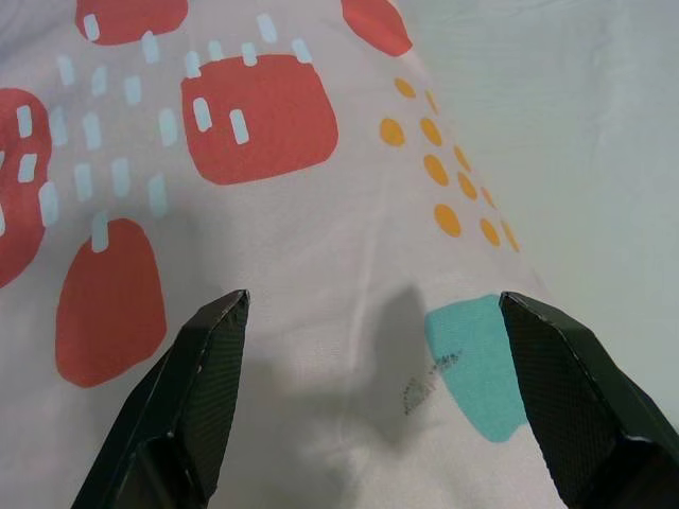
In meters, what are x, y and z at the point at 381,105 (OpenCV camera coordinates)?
(0.021, -0.072, 0.215)

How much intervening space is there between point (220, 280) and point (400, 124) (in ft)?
0.381

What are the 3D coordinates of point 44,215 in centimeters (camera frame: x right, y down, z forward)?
(-12.5, -1.4, 17.8)

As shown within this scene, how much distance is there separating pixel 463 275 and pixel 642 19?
466 millimetres

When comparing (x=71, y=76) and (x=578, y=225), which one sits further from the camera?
(x=578, y=225)

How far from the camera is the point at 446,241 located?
0.185 meters

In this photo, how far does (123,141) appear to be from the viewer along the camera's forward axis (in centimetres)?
19.2

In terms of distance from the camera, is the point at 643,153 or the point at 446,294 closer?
the point at 446,294

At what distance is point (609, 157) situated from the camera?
0.388 metres

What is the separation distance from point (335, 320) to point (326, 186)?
2.30 inches

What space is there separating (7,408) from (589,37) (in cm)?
54.8

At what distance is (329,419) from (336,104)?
14.1 centimetres

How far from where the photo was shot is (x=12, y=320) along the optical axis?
0.163 meters

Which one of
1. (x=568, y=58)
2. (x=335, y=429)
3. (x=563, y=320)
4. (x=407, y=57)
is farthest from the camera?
(x=568, y=58)

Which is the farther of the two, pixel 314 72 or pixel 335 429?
pixel 314 72

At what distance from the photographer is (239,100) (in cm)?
19.6

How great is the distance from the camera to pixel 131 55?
0.209 metres

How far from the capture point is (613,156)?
0.389 meters

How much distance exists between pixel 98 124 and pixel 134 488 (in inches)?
7.18

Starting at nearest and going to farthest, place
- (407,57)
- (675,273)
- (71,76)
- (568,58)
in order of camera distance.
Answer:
(71,76), (407,57), (675,273), (568,58)

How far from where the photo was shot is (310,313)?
0.161m

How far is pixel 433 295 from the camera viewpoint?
17.1 centimetres

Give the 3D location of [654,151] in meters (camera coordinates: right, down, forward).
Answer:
(0.292, -0.091, 0.396)
